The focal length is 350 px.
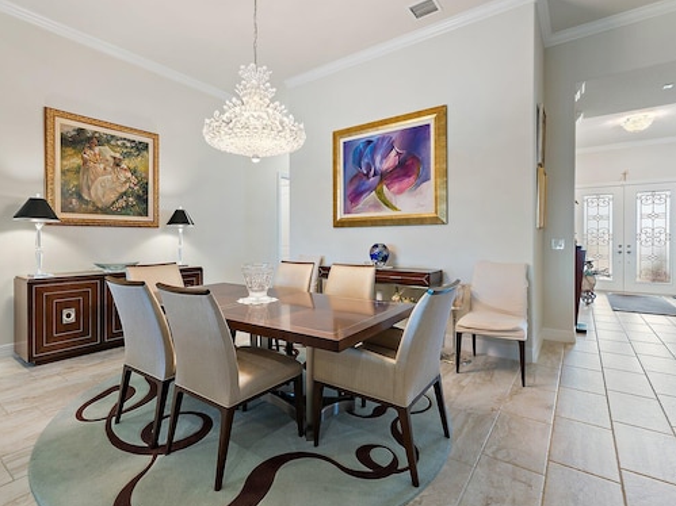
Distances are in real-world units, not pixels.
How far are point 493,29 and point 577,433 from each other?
3389 millimetres

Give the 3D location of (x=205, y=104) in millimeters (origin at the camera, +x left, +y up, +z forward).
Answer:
(1904, 2118, 4843)

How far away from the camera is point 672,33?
3412 millimetres

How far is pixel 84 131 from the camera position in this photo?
361 cm

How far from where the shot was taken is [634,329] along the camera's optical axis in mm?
4609

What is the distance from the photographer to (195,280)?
13.7ft

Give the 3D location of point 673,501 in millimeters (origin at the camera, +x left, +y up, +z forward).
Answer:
(-1440, -1068, 1662)

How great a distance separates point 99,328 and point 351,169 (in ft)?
10.5

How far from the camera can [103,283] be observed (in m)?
3.41

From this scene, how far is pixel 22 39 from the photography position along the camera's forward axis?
10.3 ft

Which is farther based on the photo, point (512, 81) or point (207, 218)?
point (207, 218)

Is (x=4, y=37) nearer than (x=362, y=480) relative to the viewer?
No

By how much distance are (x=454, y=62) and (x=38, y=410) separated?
14.9 feet

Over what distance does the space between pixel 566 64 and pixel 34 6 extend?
533 cm

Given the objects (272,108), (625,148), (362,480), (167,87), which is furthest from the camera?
(625,148)

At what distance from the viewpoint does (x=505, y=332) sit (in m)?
2.87

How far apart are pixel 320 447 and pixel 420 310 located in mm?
966

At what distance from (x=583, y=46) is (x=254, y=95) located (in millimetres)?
3466

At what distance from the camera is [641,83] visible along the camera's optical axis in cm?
390

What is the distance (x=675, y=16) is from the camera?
11.1ft

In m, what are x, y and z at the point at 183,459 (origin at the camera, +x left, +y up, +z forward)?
(0.80, -1.06, 1.82)

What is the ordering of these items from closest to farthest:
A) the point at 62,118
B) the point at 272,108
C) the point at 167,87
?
1. the point at 272,108
2. the point at 62,118
3. the point at 167,87

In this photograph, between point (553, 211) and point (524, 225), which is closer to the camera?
point (524, 225)
